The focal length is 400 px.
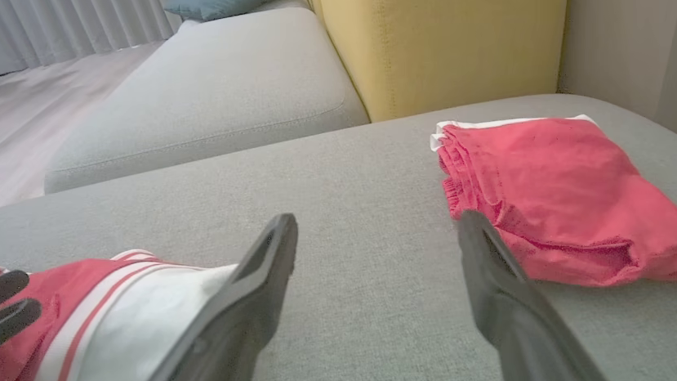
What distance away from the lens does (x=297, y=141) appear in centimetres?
50.4

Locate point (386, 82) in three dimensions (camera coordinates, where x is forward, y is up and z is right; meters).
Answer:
(0.630, 0.170, 0.076)

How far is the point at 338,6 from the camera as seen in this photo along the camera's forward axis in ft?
2.83

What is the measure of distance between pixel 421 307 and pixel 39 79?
147.26 inches

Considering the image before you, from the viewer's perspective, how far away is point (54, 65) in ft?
11.61

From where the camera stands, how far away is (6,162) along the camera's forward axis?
175.0 centimetres

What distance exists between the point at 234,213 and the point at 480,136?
8.88 inches

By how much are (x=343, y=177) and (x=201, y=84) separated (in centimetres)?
53.2

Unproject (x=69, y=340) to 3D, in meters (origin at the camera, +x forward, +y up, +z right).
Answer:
(0.209, -0.075, -0.135)

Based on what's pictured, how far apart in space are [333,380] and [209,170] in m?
0.31

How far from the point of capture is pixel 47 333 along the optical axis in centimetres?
21.2

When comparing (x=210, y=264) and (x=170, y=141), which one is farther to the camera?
(x=170, y=141)

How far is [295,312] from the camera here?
0.27 metres

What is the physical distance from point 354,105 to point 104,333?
58.3 cm

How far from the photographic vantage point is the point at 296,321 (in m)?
0.26

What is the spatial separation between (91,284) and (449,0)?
53.0 cm

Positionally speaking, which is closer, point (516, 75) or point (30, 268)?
point (30, 268)

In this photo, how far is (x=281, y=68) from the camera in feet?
2.75

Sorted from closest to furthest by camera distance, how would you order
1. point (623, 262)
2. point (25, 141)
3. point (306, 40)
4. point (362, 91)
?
1. point (623, 262)
2. point (362, 91)
3. point (306, 40)
4. point (25, 141)

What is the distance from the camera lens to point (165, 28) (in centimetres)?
355.8

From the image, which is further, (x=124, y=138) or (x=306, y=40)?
(x=306, y=40)

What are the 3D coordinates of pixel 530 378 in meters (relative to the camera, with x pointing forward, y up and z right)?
(0.066, -0.032, 0.033)

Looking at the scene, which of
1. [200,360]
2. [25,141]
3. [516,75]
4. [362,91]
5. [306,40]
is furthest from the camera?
[25,141]
